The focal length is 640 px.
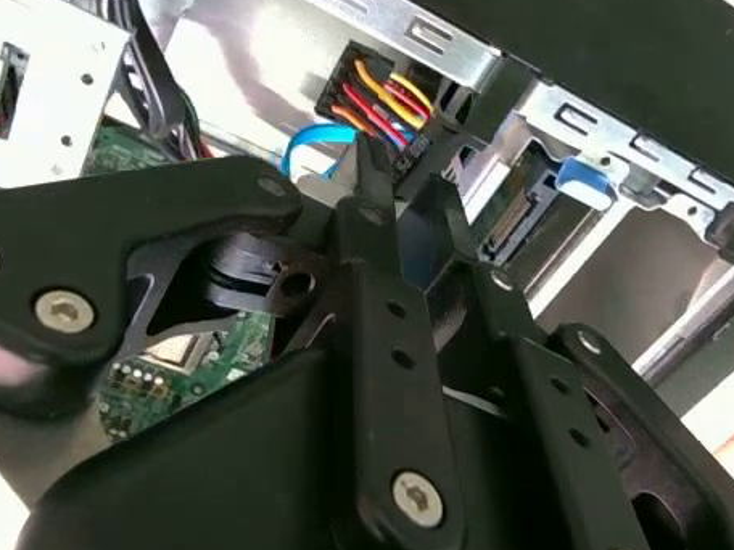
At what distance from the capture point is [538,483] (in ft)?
0.271

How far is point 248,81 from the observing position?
331 millimetres

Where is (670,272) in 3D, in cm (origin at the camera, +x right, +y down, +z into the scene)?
(11.7, -0.1, 24.9)

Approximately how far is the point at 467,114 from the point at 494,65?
0.051 feet

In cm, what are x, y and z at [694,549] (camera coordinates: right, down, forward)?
(4.7, 3.9, 9.4)

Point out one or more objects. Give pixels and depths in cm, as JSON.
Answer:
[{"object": "black power connector", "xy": [380, 108], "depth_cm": 17.6}]

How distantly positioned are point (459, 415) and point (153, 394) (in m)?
0.381

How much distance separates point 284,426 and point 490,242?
14.9 cm

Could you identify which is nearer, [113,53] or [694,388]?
[113,53]

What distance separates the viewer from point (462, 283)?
0.133 meters

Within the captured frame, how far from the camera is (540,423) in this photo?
3.48 inches

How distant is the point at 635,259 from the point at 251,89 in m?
0.207

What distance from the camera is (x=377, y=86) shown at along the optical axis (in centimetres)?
17.8

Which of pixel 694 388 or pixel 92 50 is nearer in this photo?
pixel 92 50

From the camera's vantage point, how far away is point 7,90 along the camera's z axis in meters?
0.169

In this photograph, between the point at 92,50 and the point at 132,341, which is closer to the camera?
the point at 132,341

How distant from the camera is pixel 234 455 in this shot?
70 mm

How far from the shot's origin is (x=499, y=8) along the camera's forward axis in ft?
0.488
